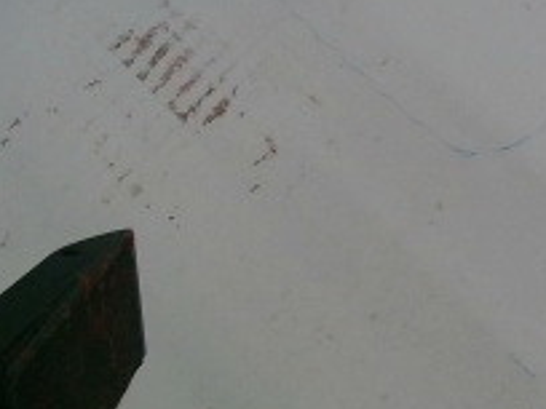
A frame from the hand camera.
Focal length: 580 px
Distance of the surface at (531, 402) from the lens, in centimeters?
24.5 cm
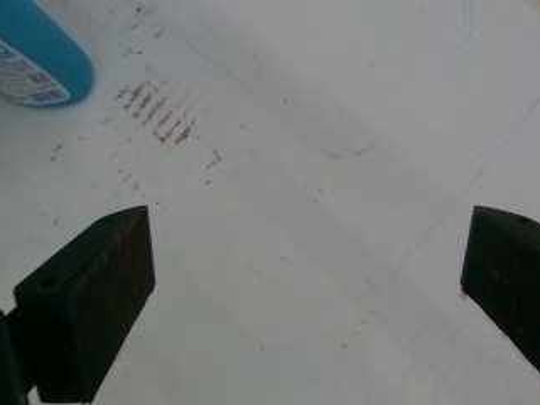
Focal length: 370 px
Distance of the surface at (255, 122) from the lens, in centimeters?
30.9 cm
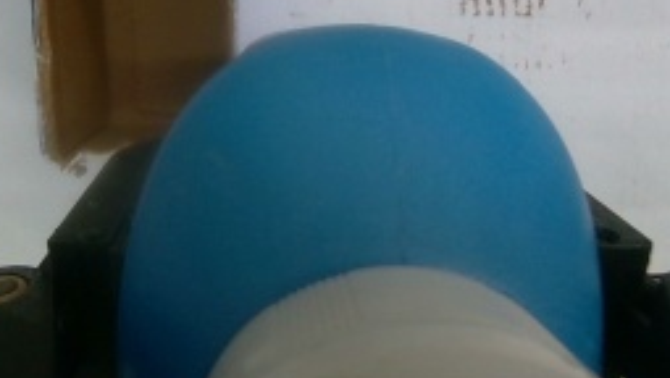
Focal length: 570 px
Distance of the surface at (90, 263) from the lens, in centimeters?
7.4 cm
